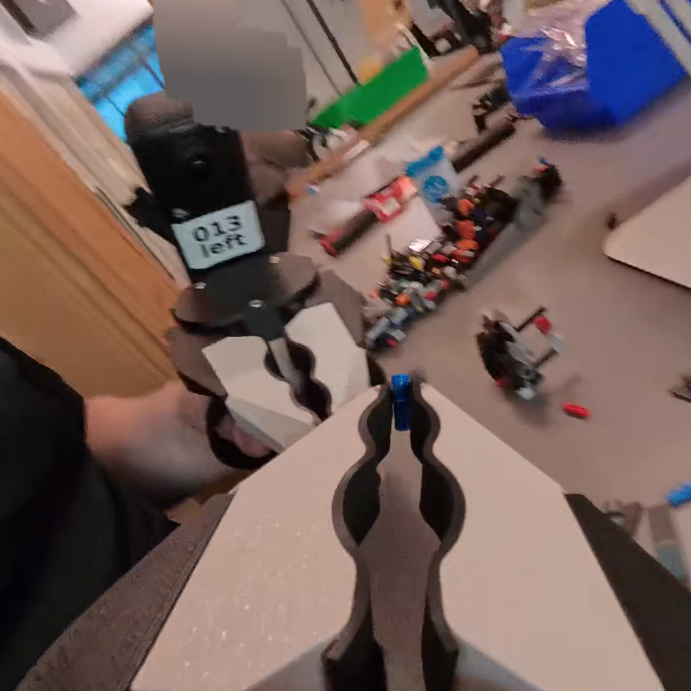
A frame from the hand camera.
- Depth-wise, the spot at (382, 533) or the spot at (495, 517): which comes first?
- The spot at (495, 517).
- At what distance from the camera does the spot at (391, 320) appear?
- 497 mm.
- The spot at (382, 533) is how far from the spot at (605, 181)?
- 379 mm.
- What depth would a depth sensor at the camera report for the spot at (68, 199)?
- 789 mm.
